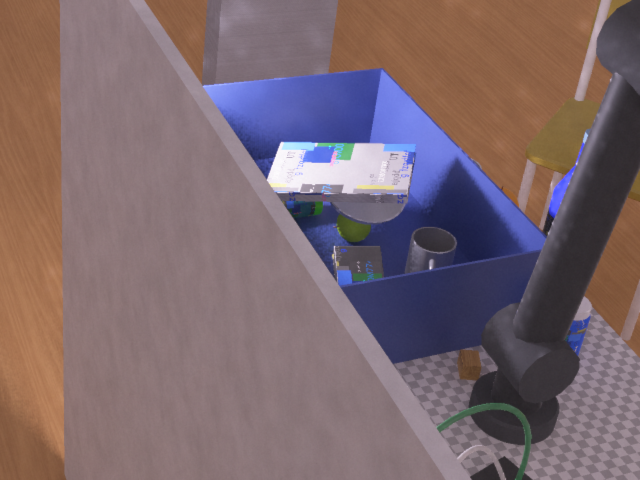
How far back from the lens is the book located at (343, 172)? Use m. 1.93 m
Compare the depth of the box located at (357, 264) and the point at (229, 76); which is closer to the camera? the box located at (357, 264)
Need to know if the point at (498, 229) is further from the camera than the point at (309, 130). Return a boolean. false
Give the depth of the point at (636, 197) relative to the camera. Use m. 3.03 m
